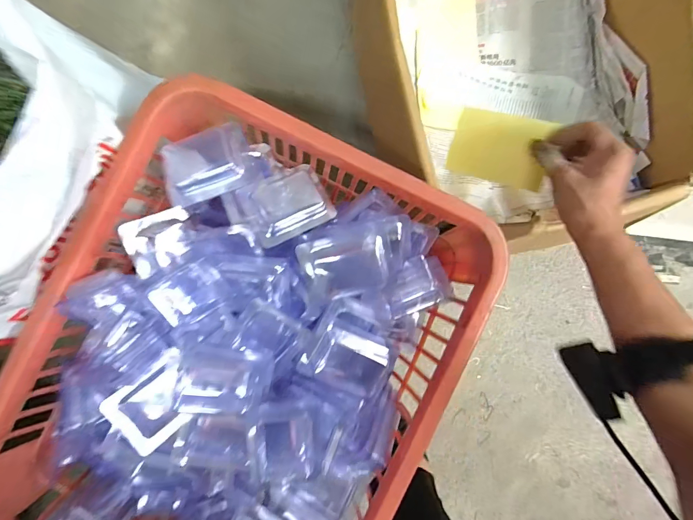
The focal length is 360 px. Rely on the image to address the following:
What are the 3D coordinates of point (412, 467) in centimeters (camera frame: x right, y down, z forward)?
(6.2, 19.8, 34.1)

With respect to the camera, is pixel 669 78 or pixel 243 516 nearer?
pixel 243 516

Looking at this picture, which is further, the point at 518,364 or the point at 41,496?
the point at 518,364

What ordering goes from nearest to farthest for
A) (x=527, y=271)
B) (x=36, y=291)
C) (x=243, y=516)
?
(x=36, y=291) < (x=243, y=516) < (x=527, y=271)

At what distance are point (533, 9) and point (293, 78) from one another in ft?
1.502

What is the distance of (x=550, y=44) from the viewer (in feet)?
2.034

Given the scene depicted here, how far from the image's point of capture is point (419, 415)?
0.354 meters

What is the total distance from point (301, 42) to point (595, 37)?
52.8 centimetres

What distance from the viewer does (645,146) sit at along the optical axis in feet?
1.694

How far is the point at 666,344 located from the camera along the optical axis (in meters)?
0.291

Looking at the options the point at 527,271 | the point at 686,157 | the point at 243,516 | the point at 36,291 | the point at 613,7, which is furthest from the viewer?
the point at 527,271

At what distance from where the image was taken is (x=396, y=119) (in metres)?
0.450

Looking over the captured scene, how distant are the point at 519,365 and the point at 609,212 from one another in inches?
21.19

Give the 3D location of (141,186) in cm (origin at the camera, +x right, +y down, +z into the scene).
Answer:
(-22.2, -8.0, 38.8)

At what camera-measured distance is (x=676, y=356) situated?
285mm

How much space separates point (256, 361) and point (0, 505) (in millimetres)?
273

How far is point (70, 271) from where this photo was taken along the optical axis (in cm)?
32.9

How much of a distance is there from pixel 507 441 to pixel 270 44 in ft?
3.186

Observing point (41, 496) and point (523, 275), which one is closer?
point (41, 496)

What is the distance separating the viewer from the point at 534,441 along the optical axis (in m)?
0.785

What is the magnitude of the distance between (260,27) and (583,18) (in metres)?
0.585

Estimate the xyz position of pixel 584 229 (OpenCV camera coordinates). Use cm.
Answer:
(22.9, -3.0, 34.4)

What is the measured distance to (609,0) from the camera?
56.5 cm
